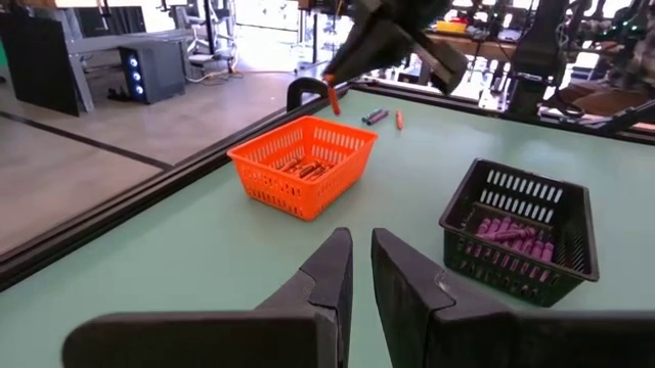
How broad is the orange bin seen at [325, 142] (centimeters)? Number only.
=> 17.0
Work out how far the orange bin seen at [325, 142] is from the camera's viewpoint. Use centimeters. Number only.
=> 46.3
